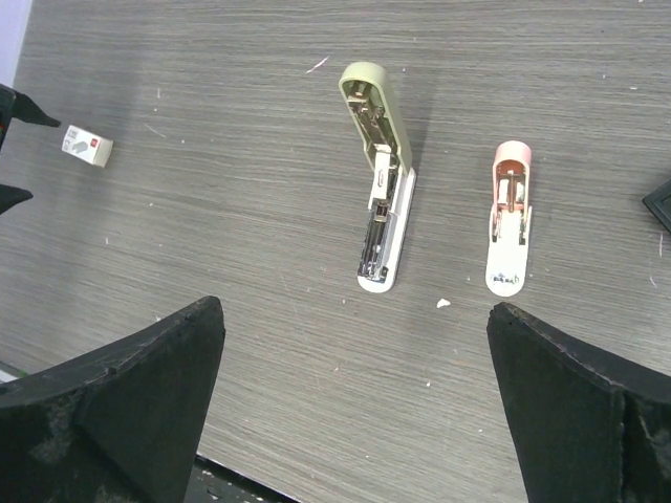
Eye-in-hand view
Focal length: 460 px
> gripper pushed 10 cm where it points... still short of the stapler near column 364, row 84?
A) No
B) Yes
B
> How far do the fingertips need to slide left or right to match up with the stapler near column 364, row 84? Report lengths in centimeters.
0.4 cm right
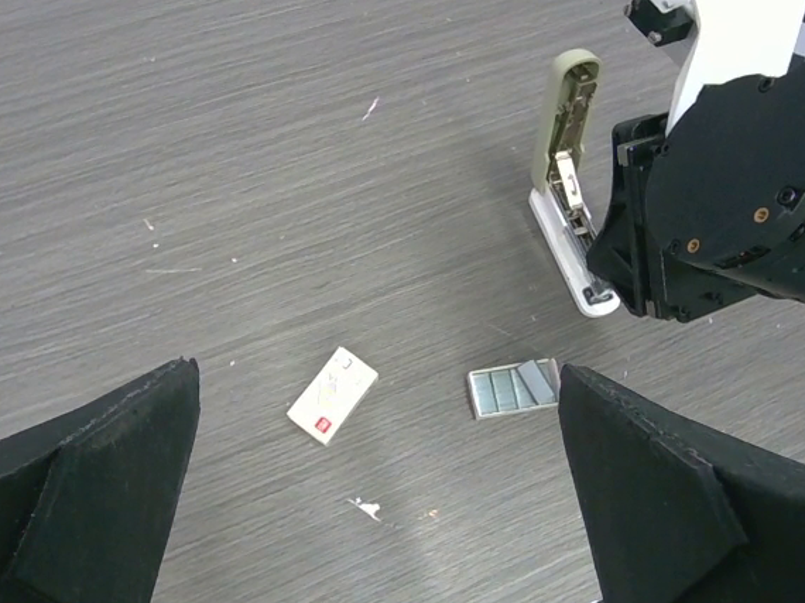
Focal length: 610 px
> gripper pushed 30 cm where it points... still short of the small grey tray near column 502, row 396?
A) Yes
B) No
B
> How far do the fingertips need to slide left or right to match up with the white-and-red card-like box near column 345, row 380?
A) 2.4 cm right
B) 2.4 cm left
B
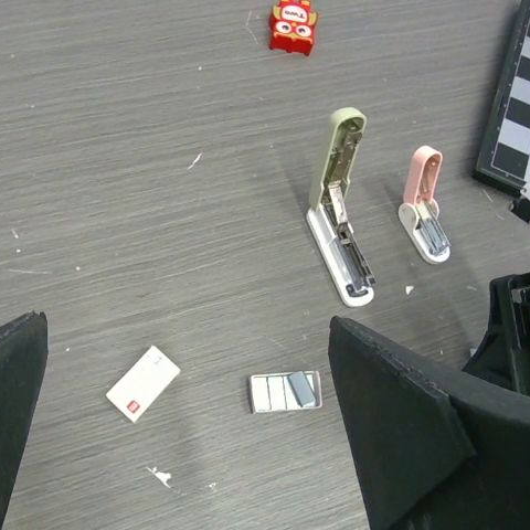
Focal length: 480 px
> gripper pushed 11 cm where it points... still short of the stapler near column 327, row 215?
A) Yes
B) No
A
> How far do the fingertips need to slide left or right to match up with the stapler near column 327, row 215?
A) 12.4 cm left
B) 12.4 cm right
B
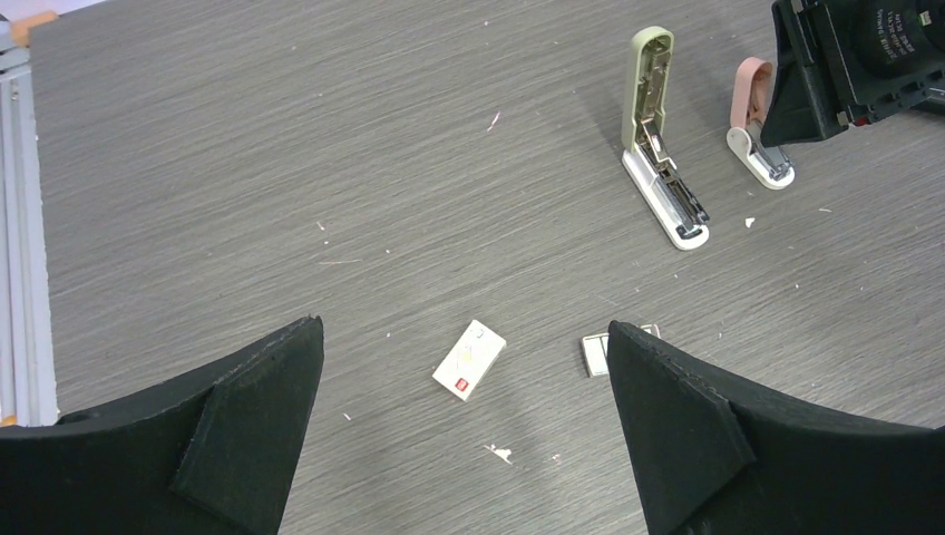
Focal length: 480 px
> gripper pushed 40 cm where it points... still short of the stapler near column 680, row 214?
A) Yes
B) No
B
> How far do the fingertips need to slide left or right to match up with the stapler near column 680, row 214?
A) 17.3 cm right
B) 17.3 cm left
A
